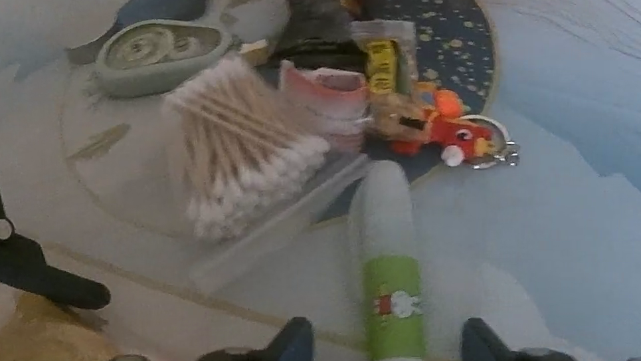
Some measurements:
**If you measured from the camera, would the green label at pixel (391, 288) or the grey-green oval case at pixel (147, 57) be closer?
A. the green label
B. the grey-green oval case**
A. the green label

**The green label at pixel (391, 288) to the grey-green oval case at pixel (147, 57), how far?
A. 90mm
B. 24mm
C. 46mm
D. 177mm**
D. 177mm

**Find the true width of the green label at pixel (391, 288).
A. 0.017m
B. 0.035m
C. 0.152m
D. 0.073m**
A. 0.017m

